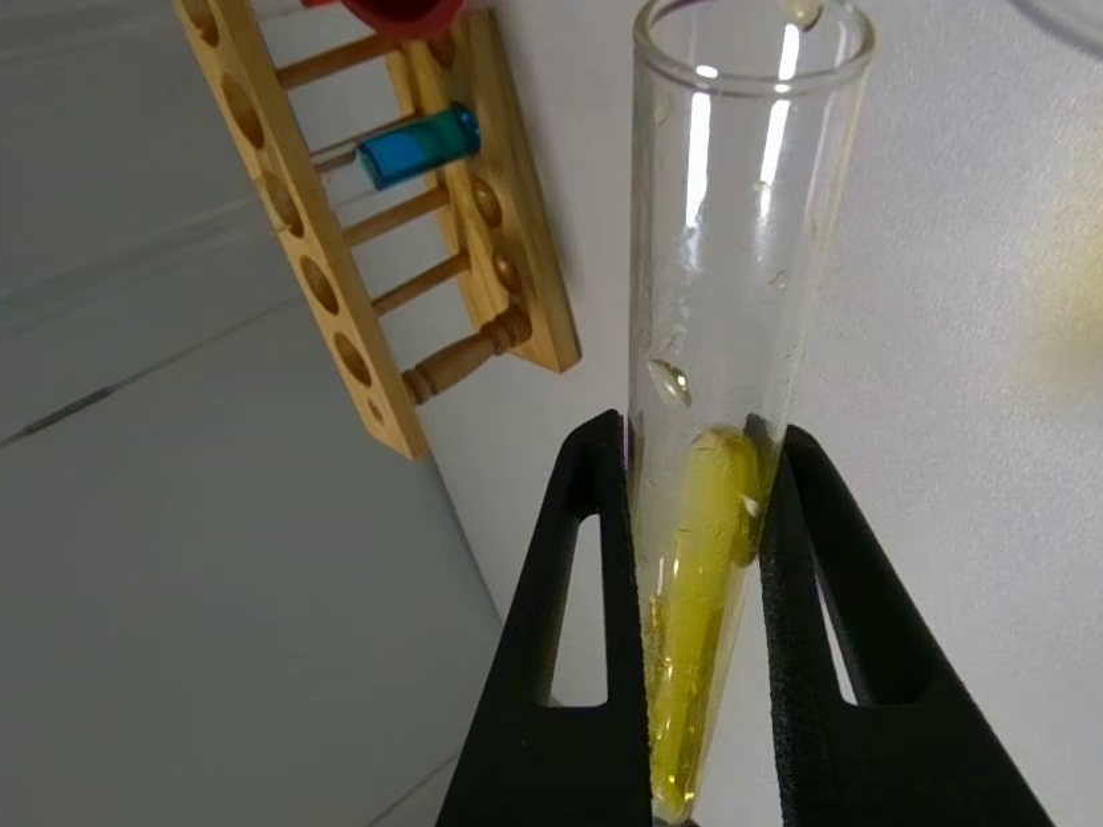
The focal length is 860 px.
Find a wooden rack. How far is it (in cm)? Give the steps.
Location: (447, 71)
Edges: (279, 237), (523, 128)
Apparent size = √((523 - 279)² + (237 - 128)²) = 267 px
Real size ≈ 9.3 cm
Distance from the camera = focal length · real size / apparent size = 860 · 9.3 / 267 = 30.0 cm
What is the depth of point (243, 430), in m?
0.52
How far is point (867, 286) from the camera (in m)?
0.23
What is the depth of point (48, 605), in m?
0.48
